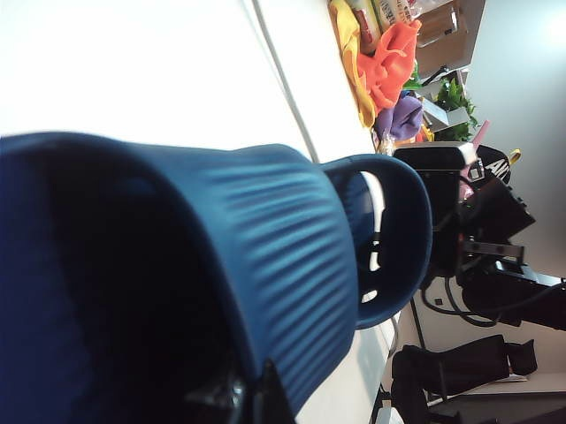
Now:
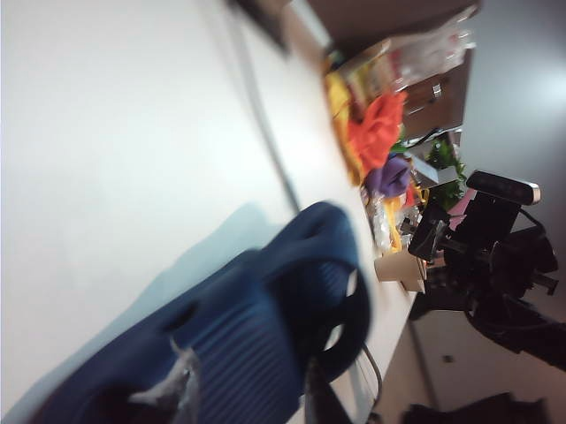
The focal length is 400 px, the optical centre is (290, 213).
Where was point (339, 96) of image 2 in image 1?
[348, 24]
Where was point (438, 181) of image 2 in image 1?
[448, 123]
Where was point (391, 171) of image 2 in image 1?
[403, 111]
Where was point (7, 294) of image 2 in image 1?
out of view
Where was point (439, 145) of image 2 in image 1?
[448, 84]
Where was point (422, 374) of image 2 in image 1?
[417, 319]
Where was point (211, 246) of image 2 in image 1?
hidden
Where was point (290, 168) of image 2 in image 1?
[301, 102]
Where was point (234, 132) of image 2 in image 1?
[240, 53]
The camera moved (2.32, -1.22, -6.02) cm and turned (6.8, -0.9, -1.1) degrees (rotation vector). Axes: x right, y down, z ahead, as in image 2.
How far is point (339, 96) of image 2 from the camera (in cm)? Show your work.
Match in image 1: (348, 24)
Lens distortion: small
With the camera's turn undone = (348, 24) rotated by (-6.8, 0.9, 1.1) degrees = (355, 80)
Parallax in x = 355 - 339 = 16 px
Pixels from centre = 355 - 290 = 65 px
Depth = (focal length * move right - pixels from centre * move ahead) / parallax = (400 * 2.32 - 65 * (-6.02)) / 16 = (928 - (-391.3)) / 16 = 1319.3 / 16 = 82.5 cm
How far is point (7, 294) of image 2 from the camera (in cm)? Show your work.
Match in image 1: out of view, so can't triangulate
Depth by eye ≈ 18.3 cm
